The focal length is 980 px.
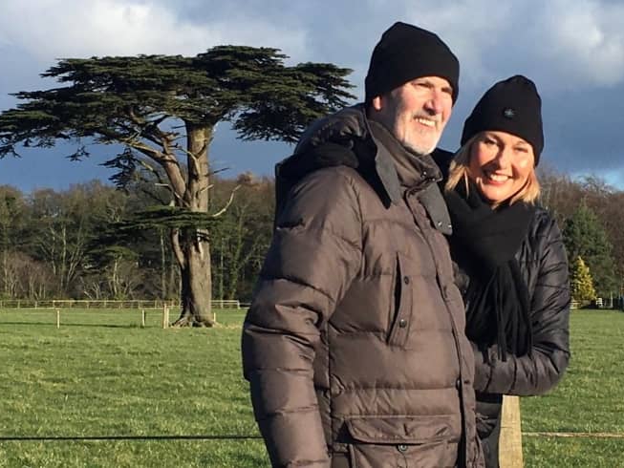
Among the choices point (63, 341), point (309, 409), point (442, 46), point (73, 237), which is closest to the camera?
point (309, 409)

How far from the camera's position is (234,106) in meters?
30.0

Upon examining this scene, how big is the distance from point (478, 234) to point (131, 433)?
7093mm

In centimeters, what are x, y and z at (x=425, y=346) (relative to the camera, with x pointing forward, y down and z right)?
(225, 26, 26)

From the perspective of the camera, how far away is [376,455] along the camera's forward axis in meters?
2.17

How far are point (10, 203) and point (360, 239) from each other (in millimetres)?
59200

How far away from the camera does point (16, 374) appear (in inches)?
589

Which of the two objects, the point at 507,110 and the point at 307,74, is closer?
the point at 507,110

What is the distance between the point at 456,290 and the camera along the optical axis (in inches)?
95.9

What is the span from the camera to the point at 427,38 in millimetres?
2473

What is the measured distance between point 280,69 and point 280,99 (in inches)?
59.1

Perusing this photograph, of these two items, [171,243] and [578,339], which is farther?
[171,243]

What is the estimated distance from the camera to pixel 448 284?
2.39 metres

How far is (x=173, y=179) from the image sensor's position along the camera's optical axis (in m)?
32.7

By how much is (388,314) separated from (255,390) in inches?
13.6

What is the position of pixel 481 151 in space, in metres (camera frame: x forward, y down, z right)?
(2.82, -0.24, 0.49)

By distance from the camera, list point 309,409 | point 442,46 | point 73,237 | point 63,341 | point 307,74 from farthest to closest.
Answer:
point 73,237 > point 307,74 > point 63,341 > point 442,46 > point 309,409

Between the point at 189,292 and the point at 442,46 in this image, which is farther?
the point at 189,292

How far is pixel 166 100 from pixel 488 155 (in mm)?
27393

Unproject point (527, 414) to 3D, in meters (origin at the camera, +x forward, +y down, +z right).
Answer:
(10.90, 2.02, 2.41)

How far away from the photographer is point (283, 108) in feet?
95.7

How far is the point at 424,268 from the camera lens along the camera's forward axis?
2301 millimetres

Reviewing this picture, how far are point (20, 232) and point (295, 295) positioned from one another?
60.7 meters
